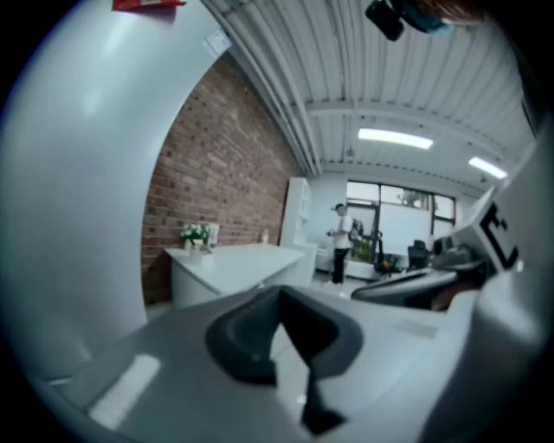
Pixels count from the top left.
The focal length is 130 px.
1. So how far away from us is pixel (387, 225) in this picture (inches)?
107.9 in or so.
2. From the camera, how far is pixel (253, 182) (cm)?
It's roughly 139.5 cm from the lens.
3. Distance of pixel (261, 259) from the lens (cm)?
94.0 cm.
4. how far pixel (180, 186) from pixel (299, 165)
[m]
Straight line: 2.576 m.
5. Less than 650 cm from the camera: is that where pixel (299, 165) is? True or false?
true
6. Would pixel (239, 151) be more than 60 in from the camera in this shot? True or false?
false
